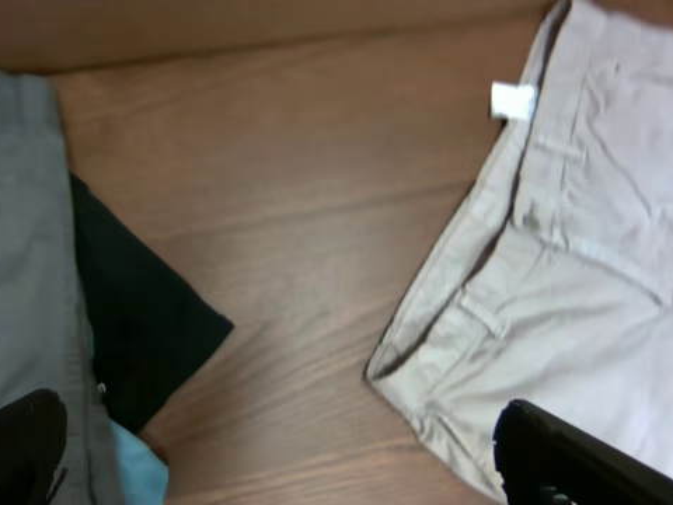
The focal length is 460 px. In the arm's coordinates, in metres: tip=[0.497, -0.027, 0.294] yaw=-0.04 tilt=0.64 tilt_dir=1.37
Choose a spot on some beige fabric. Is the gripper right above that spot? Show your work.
Beige fabric: at (582, 328)
Going straight down, the gripper lands at: (241, 353)
Offset right in the image ≈ 0.320 m
Offset up in the image ≈ 0.023 m
Image right, in the arm's axes = (cos(yaw), sin(yaw)) = (cos(-0.04), sin(-0.04)) = (0.999, -0.040)
Image up, in the arm's axes = (-sin(yaw), cos(yaw)) = (0.040, 0.999)
Move = offset right × image right + offset up × image up = 0.320 × (0.999, -0.040) + 0.023 × (0.040, 0.999) = (0.321, 0.010) m
Goal = tip + move = (0.497, -0.027) + (0.321, 0.010) = (0.818, -0.017) m
Length of the move = √(0.321² + 0.010²) = 0.321 m
Lined up (within 0.02 m)? 0.321 ≥ 0.02, so no
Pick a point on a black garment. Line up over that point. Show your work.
Black garment: at (159, 328)
Going straight down, the gripper lands at: (241, 353)
Offset right in the image ≈ -0.070 m
Offset up in the image ≈ 0.020 m
Image right, in the arm's axes = (cos(yaw), sin(yaw)) = (cos(-0.04), sin(-0.04)) = (0.999, -0.040)
Image up, in the arm's axes = (-sin(yaw), cos(yaw)) = (0.040, 0.999)
Move = offset right × image right + offset up × image up = -0.070 × (0.999, -0.040) + 0.020 × (0.040, 0.999) = (-0.069, 0.023) m
Goal = tip + move = (0.497, -0.027) + (-0.069, 0.023) = (0.428, -0.004) m
Length of the move = √((-0.069)² + 0.023²) = 0.073 m
Lined up before the move (within 0.02 m)? 0.073 ≥ 0.02, so no
